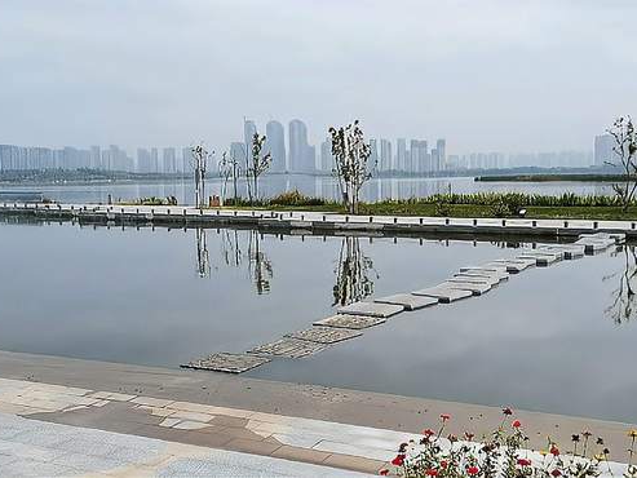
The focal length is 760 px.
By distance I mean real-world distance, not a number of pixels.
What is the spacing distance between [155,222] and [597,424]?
18.5 metres

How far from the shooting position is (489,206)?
2253cm

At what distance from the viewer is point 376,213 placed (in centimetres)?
2146

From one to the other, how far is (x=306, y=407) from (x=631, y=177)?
70.9 ft

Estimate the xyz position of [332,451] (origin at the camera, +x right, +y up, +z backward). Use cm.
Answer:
(8, -116, -417)

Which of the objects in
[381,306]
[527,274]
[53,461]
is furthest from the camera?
[527,274]

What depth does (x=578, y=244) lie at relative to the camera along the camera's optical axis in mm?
13635

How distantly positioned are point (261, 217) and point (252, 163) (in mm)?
10689

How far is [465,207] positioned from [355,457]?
18.9m

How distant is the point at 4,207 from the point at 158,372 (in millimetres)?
25019

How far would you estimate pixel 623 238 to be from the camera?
14.8 metres

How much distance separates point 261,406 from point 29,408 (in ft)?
5.02

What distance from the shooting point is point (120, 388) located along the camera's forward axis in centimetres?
569

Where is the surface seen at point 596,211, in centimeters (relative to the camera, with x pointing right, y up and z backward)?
(730, 73, -1985)

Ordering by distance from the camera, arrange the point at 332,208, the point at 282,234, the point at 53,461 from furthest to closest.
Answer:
the point at 332,208
the point at 282,234
the point at 53,461

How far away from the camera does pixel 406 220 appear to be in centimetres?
1813

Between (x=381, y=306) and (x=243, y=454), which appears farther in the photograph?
(x=381, y=306)

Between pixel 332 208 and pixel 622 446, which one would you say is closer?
pixel 622 446

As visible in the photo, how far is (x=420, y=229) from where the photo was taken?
17212 millimetres

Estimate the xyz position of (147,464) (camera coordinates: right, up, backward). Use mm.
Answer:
(-875, -1158, -3957)

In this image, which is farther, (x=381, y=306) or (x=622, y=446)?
(x=381, y=306)

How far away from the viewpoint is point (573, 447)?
4.30 m

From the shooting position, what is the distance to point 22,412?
16.5 feet
